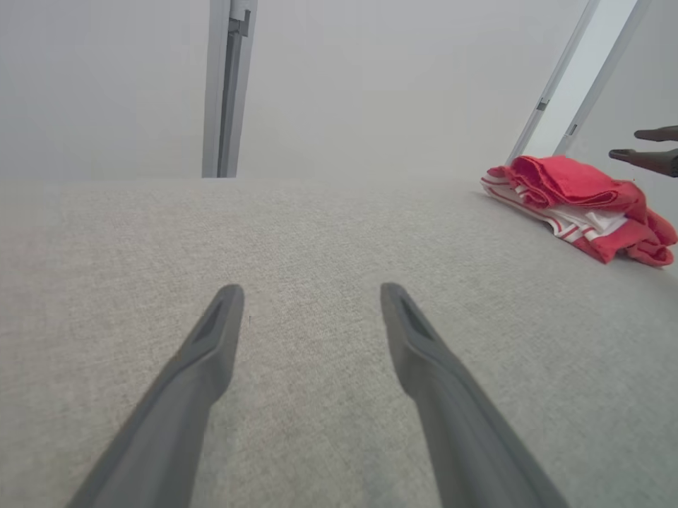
| camera distance difference the garment at pixel [578, 201] vs the surface at [4, 281] | 23 cm. |
| depth to the surface at [217, 82] | 54 cm. |
| the surface at [351, 59] depth estimate | 65 cm. |
| the surface at [475, 156] distance to camera | 103 cm. |
| the surface at [350, 260]/the surface at [506, 61] farther from lens | The surface at [506, 61]. |
| estimated depth of the surface at [181, 73] | 49 cm. |
